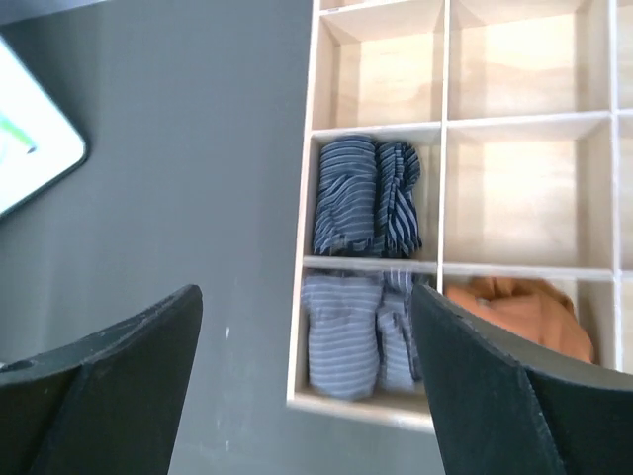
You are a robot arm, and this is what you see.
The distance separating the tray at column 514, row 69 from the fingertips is 297 millimetres.
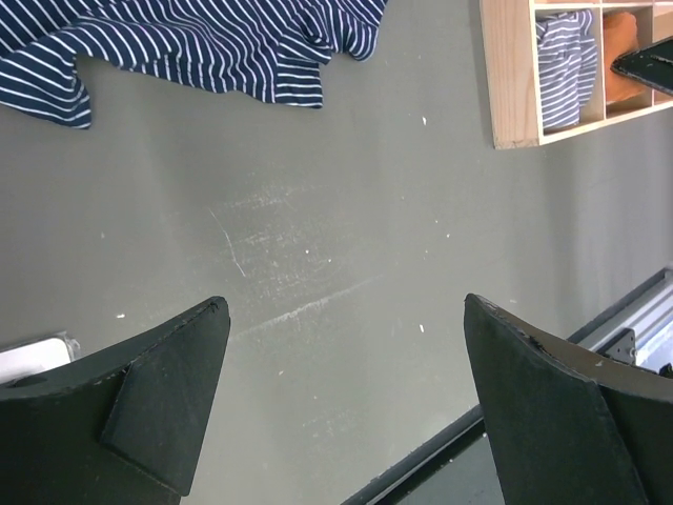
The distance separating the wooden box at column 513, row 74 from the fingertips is 321 millimetres.
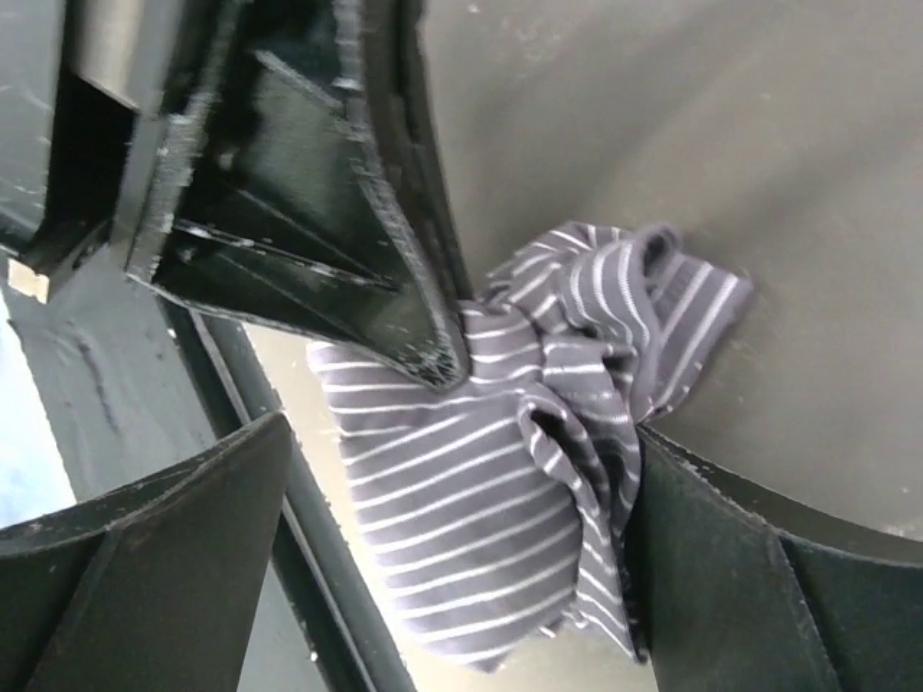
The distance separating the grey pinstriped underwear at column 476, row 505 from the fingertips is 22 millimetres.
